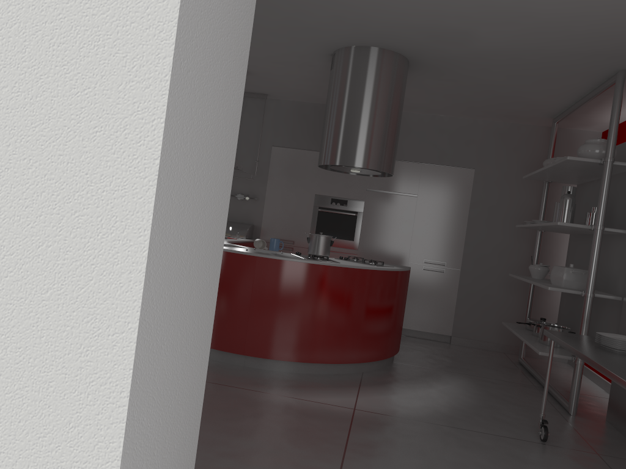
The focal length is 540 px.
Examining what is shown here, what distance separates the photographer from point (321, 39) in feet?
13.9

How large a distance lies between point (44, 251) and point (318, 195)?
5832 millimetres

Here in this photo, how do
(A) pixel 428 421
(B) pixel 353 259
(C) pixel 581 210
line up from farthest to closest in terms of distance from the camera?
(C) pixel 581 210 > (B) pixel 353 259 > (A) pixel 428 421

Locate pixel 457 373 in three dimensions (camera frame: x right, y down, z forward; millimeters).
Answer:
(1302, 1253, 4883)

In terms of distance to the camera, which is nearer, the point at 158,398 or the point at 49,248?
the point at 49,248

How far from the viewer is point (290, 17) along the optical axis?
3.86 meters

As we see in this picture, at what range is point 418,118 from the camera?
6.31 meters

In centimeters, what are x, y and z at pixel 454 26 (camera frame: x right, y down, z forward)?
(95, -139, 363)

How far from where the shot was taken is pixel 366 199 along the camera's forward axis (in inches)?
252

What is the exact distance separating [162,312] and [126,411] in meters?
0.13

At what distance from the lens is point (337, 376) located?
4.25 m

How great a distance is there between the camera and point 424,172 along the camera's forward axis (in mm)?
6297

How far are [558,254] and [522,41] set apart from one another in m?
3.11

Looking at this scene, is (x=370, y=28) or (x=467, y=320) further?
(x=467, y=320)

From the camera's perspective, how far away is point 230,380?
3796mm

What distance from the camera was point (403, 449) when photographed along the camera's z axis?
2984mm

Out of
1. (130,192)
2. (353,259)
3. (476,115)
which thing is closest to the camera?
(130,192)

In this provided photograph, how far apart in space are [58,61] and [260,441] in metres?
2.51

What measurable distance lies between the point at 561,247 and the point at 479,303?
1.09m

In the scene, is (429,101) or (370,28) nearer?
(370,28)

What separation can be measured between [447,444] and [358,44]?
2.95 metres

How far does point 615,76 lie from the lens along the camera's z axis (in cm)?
405

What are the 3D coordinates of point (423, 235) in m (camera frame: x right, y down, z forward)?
(1.29, 0.01, 6.30)
